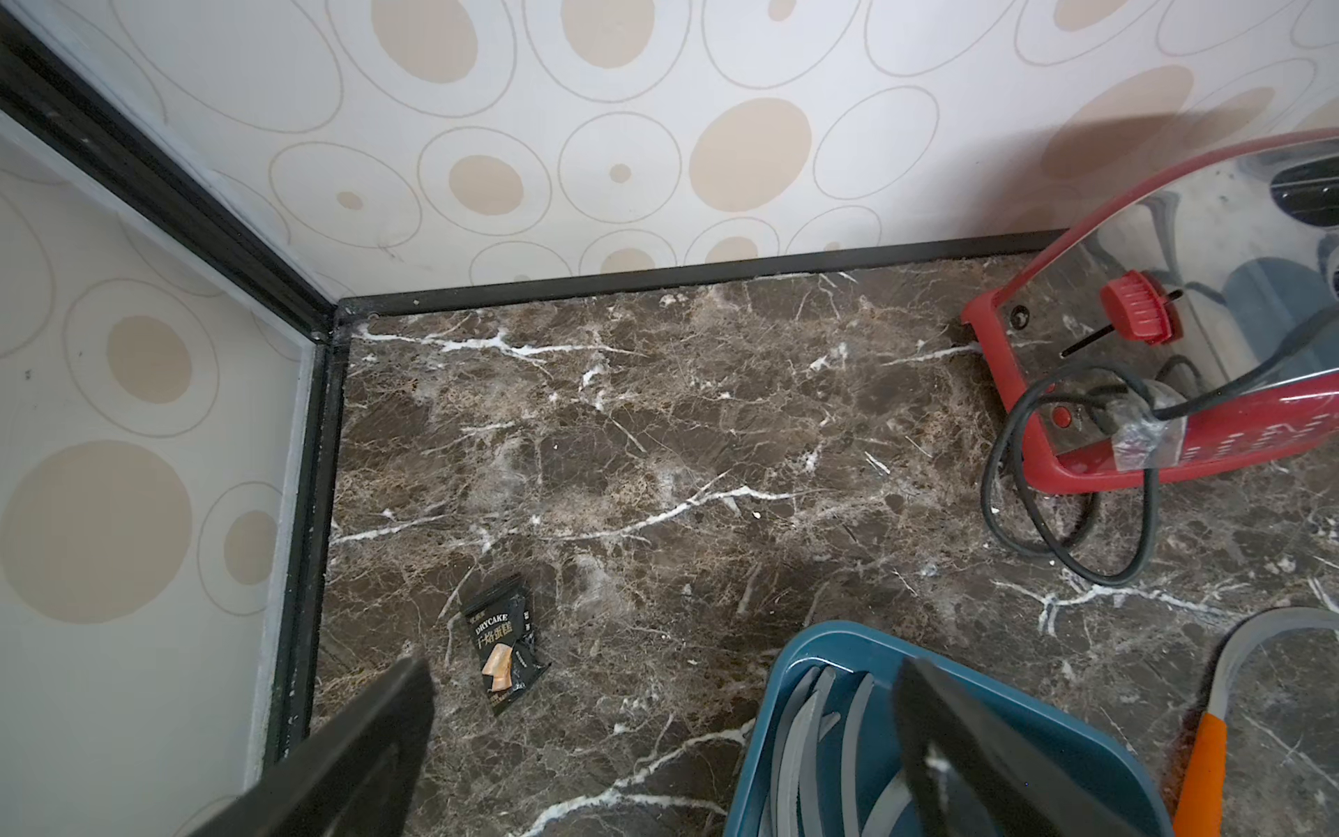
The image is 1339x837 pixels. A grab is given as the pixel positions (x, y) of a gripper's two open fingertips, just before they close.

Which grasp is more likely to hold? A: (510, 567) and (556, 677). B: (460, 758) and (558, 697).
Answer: A

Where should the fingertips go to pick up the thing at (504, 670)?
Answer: [[469, 663], [548, 617]]

